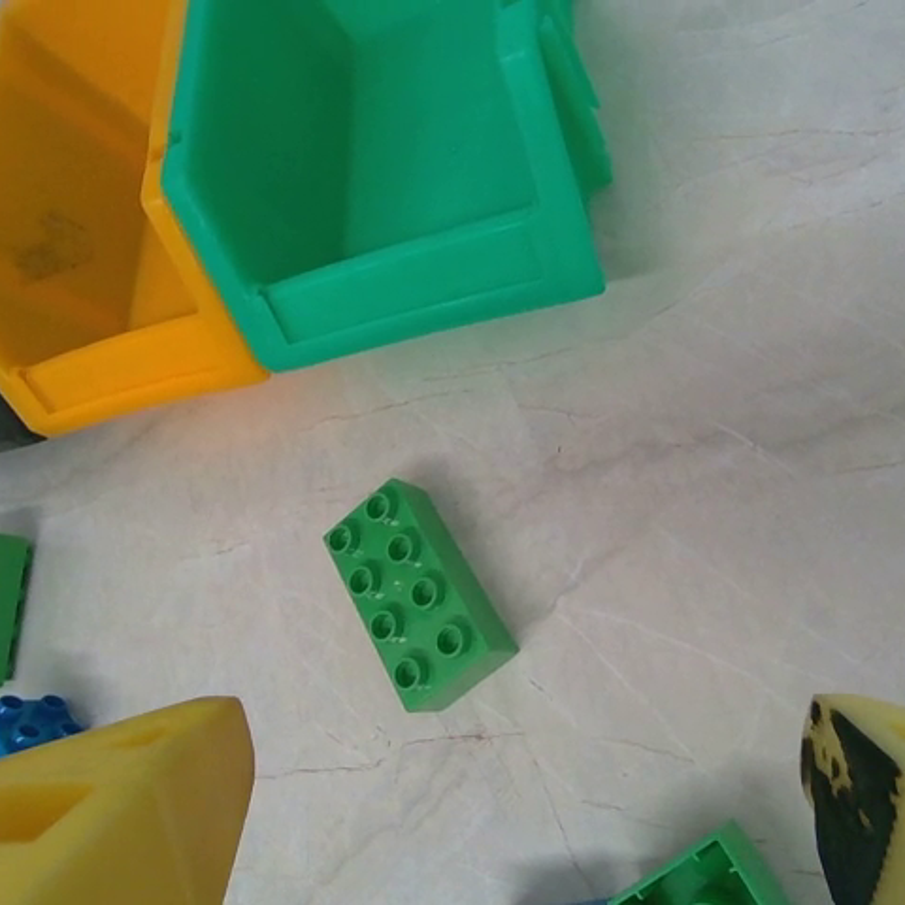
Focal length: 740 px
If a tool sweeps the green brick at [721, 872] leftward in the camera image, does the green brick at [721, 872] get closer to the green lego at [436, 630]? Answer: yes
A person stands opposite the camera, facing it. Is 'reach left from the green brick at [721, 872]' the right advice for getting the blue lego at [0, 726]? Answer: no
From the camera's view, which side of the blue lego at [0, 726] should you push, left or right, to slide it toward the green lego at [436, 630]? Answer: left
